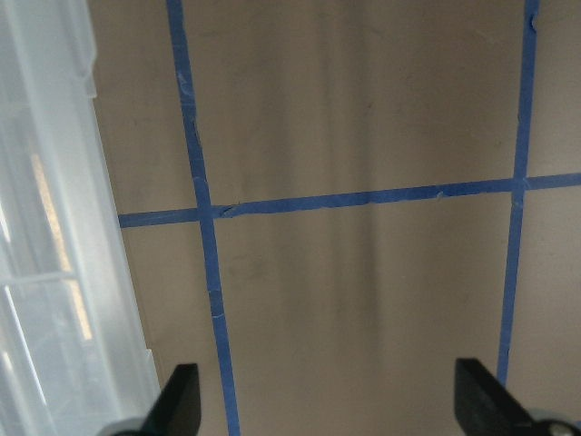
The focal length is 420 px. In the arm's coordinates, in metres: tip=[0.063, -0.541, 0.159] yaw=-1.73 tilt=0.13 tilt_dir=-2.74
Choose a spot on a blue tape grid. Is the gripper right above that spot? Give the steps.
Blue tape grid: at (365, 198)
Going straight down, the gripper lands at: (292, 246)
Error right in the picture ≈ 0.055 m
Error up in the picture ≈ 0.035 m
Picture right, in the arm's axes = (cos(yaw), sin(yaw)) = (cos(-1.73), sin(-1.73)) = (-0.159, -0.987)
Picture up, in the arm's axes = (-sin(yaw), cos(yaw)) = (0.987, -0.159)
Move = error right × picture right + error up × picture up = 0.055 × (-0.159, -0.987) + 0.035 × (0.987, -0.159) = (0.026, -0.060) m
Goal = tip + move = (0.063, -0.541) + (0.026, -0.060) = (0.089, -0.601) m
Length of the move = √(0.026² + (-0.060)²) = 0.065 m
Lined up (within 0.02 m)? 0.065 ≥ 0.02, so no
